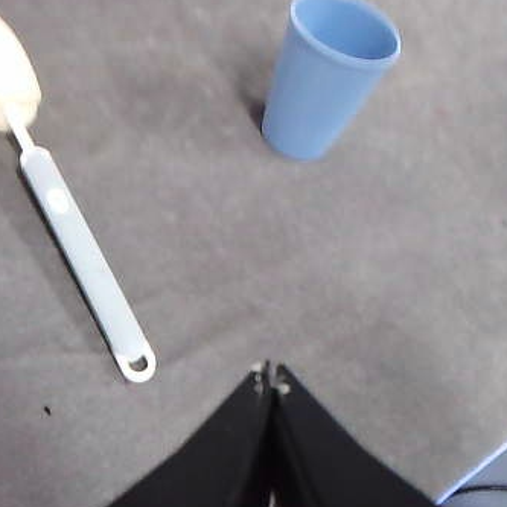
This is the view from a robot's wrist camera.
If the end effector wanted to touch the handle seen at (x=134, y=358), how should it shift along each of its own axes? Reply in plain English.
The TCP reaches the handle seen at (x=134, y=358) after a tool-frame translation of 3.0 inches left, 4.7 inches down and 8.8 inches forward.
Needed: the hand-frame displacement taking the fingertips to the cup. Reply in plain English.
About 1.6 inches right, 0.5 inches up and 14.0 inches forward.
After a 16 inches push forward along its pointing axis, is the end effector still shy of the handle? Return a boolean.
False
